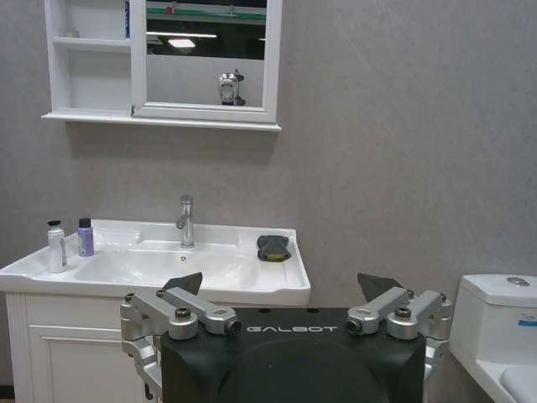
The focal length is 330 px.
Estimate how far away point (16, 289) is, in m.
0.807
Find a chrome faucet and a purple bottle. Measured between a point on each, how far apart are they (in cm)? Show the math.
Chrome faucet: at (185, 222), depth: about 115.2 cm
Purple bottle: at (85, 222), depth: about 102.5 cm
Gap across the image: about 28.8 cm
Depth gap = 115.2 - 102.5 = 12.7 cm
Total distance = sqrt(gap across the image^2 + depth gap^2) = sqrt(28.8^2 + 12.7^2) = 31.5 cm
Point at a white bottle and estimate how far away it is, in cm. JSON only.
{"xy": [56, 235], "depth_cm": 88.4}
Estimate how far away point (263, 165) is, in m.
1.180
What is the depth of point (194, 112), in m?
1.047
